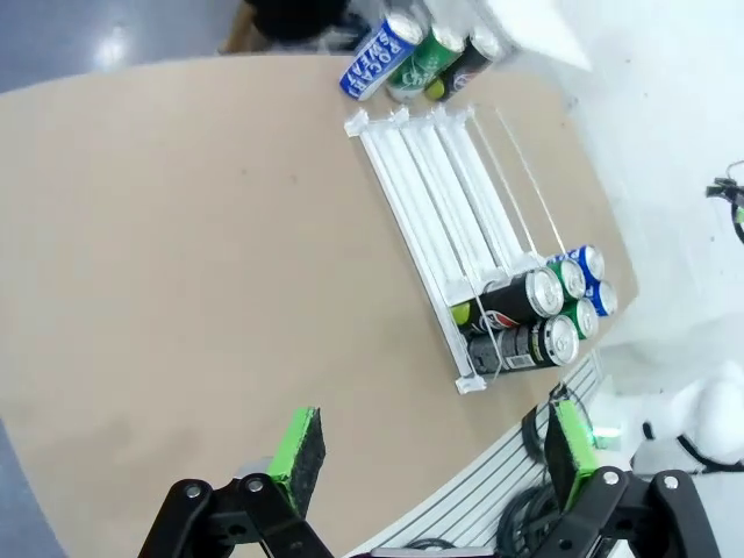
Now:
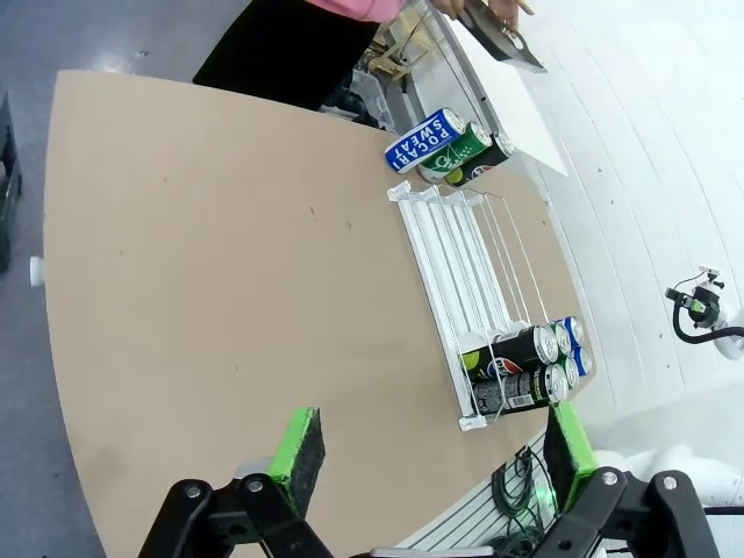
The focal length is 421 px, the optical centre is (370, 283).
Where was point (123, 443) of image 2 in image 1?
[65, 466]
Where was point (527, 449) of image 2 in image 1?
[562, 386]
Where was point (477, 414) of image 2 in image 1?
[474, 374]
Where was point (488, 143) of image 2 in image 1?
[460, 49]
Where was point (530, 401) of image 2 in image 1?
[530, 362]
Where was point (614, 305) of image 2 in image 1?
[659, 206]
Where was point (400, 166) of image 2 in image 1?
[358, 93]
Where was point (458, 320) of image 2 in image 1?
[447, 263]
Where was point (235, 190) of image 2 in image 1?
[145, 173]
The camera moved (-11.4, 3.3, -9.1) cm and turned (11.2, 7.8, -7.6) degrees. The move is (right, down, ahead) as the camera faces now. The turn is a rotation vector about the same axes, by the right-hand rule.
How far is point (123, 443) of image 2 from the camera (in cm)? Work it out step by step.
Same point in image 1: (65, 466)
Lens distortion: too large to triangulate
Depth: about 29.0 cm
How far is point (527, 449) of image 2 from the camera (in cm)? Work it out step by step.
Same point in image 1: (562, 386)
Lens distortion: too large to triangulate
Depth: about 91.8 cm
